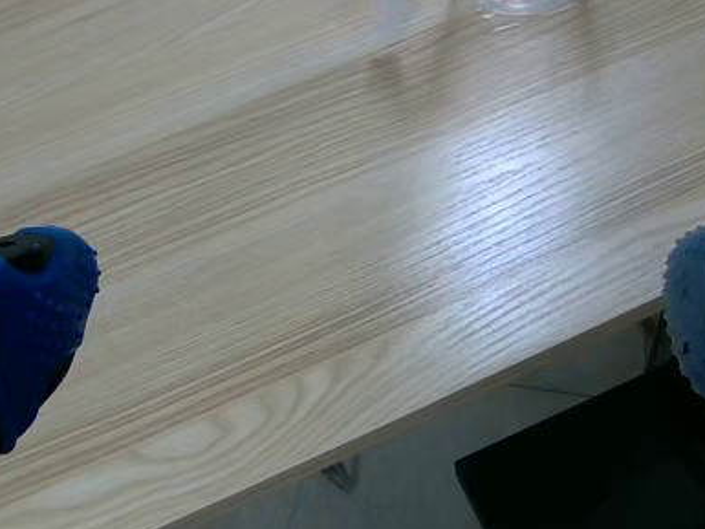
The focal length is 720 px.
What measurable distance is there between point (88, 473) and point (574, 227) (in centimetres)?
23.3

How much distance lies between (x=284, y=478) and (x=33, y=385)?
0.20m

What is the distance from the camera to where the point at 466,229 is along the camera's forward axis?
0.33m

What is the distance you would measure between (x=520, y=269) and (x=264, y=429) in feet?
0.42

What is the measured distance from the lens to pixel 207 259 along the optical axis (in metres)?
0.34

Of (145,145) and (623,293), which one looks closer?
(623,293)

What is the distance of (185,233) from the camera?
354 millimetres

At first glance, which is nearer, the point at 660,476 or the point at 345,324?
the point at 345,324

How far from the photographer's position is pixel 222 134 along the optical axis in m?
0.39

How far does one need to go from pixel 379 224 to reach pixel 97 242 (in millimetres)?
143

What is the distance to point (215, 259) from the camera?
34.3 centimetres

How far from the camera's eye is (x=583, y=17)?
15.50 inches

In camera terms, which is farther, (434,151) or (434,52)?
(434,52)

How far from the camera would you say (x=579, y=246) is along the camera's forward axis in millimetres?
319

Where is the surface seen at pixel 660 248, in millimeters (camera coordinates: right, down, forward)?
(132, -7, 313)

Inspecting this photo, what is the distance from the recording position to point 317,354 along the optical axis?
1.016 ft

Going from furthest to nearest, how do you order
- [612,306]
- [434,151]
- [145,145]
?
[145,145] > [434,151] > [612,306]

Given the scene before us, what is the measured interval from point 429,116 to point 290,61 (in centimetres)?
9.4

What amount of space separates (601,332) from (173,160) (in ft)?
0.75

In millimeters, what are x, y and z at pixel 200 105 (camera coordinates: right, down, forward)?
(-86, -90, 401)

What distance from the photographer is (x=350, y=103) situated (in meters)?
0.38

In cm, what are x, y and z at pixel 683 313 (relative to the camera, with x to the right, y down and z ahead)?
(4.8, 0.7, 10.6)

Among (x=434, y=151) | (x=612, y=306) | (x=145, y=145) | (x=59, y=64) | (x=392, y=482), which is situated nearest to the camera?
(x=612, y=306)
